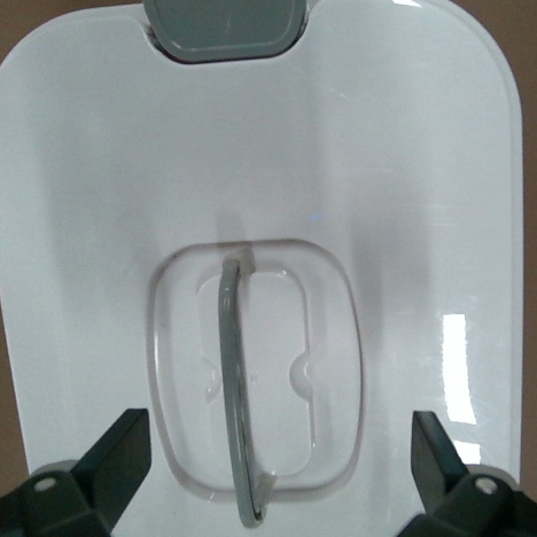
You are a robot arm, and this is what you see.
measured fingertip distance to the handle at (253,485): 6.8cm.
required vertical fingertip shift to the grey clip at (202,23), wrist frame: 15.6cm up.
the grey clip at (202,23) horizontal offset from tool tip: 3.2cm left.
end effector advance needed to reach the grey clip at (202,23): 2.3cm.
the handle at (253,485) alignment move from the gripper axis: 1.7cm left / 4.8cm down.
